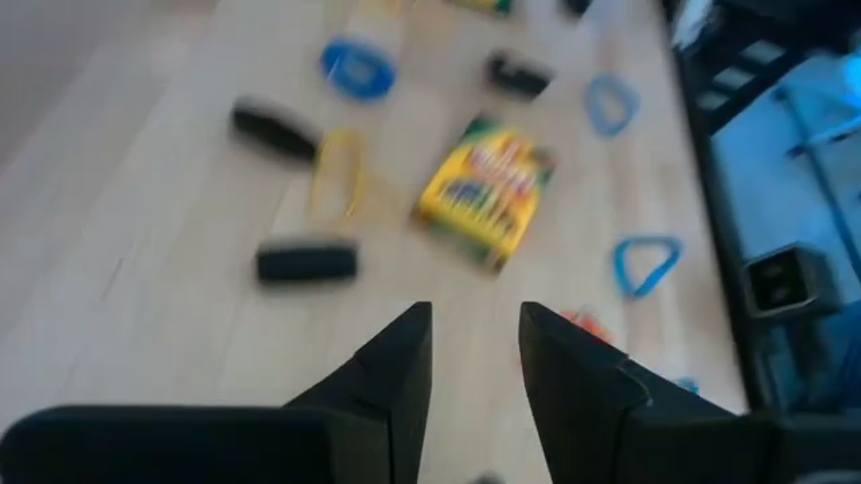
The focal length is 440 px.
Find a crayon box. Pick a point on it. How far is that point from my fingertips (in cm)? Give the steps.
Where the fingertips would meet: at (474, 322), depth: about 11.0 cm
Crayon box: at (486, 191), depth: about 29.9 cm
Forward = object depth - fingertip depth = 29.9 - 11.0 = 18.9 cm
Right of the fingertips: about 2.6 cm
Down from the fingertips: about -5.7 cm
Total distance = sqrt(forward^2 + right^2 + down^2) = sqrt(18.9^2 + 2.6^2 + (-5.7)^2) = 19.9 cm
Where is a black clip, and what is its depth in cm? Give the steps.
Position in the image: (308, 262)
Opposite edges: (255, 263), (356, 259)
Apparent size = sqrt((356 - 255)^2 + (263 - 259)^2) = 101 px
Actual size: about 5.3 cm
Depth = focal length * actual size / apparent size = 440 * 5.3 / 101 = 23.1 cm
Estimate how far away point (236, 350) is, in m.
0.221
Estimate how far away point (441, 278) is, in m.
0.272
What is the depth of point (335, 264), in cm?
23.8
